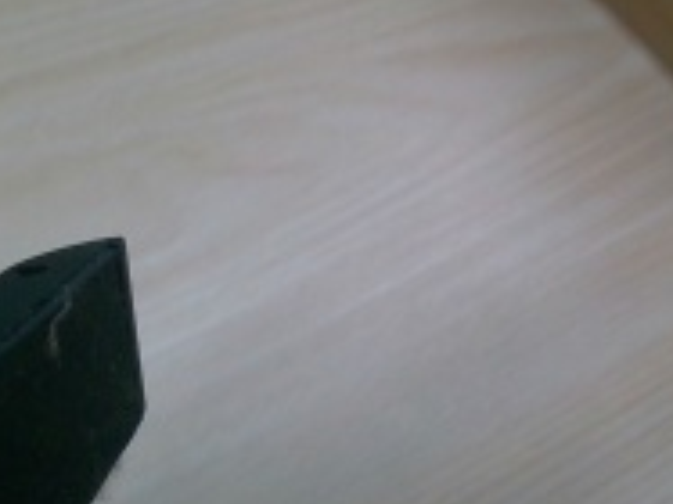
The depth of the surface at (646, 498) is 13cm.
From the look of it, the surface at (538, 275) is 16cm from the camera.
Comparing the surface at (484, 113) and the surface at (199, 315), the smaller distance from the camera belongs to the surface at (199, 315).
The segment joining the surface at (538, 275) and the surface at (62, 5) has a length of 14cm.
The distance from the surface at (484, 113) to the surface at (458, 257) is 4cm.
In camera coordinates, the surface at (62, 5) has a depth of 21cm.
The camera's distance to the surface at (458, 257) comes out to 16cm.
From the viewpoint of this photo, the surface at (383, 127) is 18cm away.
